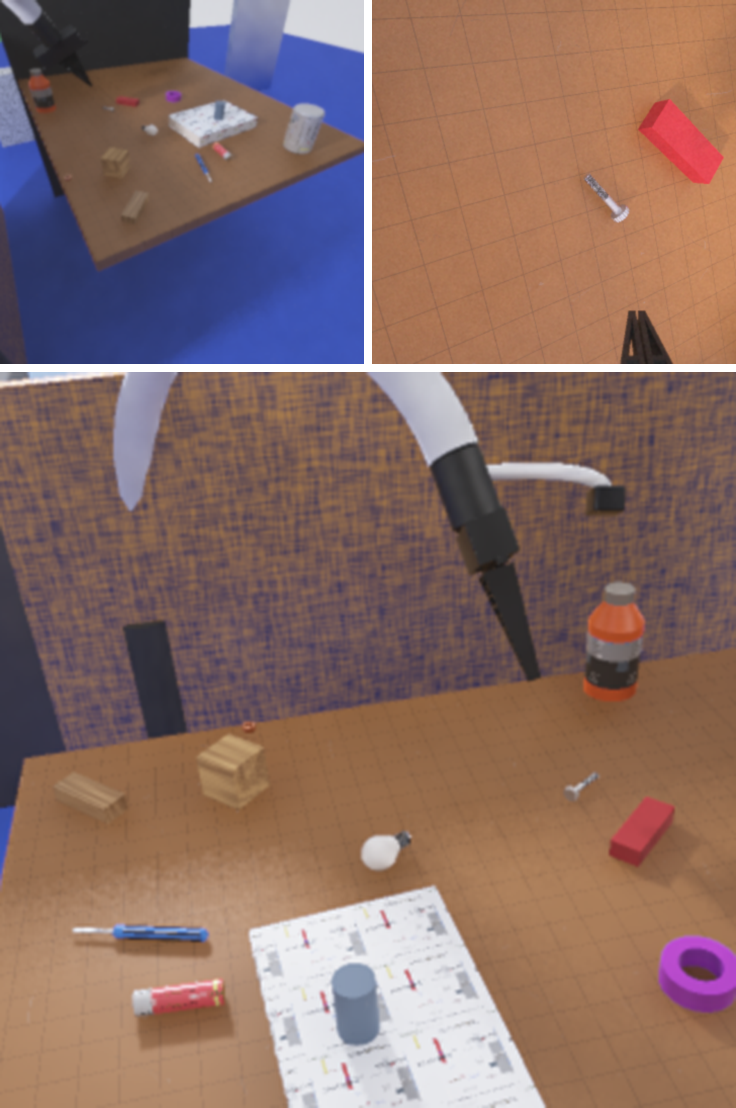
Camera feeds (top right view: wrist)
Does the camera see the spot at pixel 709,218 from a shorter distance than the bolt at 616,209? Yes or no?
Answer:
no
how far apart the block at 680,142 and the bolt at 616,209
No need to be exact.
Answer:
7 centimeters
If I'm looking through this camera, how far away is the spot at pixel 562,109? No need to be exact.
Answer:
24 centimeters
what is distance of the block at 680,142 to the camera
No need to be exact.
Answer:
26 centimeters
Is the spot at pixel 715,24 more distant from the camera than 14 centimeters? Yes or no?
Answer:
yes
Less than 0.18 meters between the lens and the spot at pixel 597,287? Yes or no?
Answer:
no
